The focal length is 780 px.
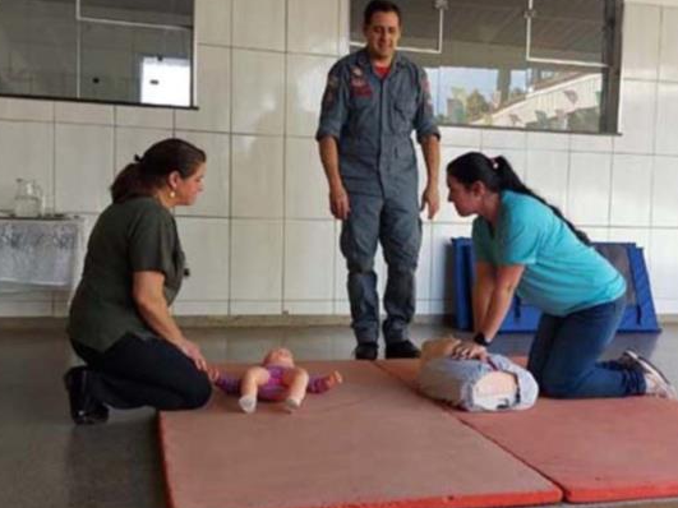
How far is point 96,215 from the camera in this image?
4.64 meters

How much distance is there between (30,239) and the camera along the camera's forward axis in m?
4.05

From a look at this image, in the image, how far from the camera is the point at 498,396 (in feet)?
8.54

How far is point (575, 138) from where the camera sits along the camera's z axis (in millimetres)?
5136

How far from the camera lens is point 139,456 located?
2283 millimetres

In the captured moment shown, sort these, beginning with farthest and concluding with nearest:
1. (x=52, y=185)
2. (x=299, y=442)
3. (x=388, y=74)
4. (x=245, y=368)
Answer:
1. (x=52, y=185)
2. (x=388, y=74)
3. (x=245, y=368)
4. (x=299, y=442)

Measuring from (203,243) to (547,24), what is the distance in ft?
8.85

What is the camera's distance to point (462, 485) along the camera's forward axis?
6.26ft

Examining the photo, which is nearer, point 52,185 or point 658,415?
point 658,415

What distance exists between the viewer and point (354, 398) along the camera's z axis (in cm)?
274

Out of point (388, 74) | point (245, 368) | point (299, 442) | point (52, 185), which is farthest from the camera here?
point (52, 185)

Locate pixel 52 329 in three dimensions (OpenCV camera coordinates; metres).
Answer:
(-1.58, 0.42, 4.52)

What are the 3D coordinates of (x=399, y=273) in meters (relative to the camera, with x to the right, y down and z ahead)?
(0.28, 0.09, 3.70)

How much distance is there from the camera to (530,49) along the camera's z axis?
16.9 feet

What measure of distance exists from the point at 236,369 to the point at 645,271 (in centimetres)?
318

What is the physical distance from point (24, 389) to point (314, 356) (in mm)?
1304

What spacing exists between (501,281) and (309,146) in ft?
7.69

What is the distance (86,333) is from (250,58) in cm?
258

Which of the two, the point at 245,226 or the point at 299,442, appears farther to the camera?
the point at 245,226

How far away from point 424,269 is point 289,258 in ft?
2.86

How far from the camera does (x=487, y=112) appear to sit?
5.12 metres

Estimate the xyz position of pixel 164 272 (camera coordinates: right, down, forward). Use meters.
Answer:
(-0.54, 0.06, 2.48)

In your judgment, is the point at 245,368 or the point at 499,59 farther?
the point at 499,59
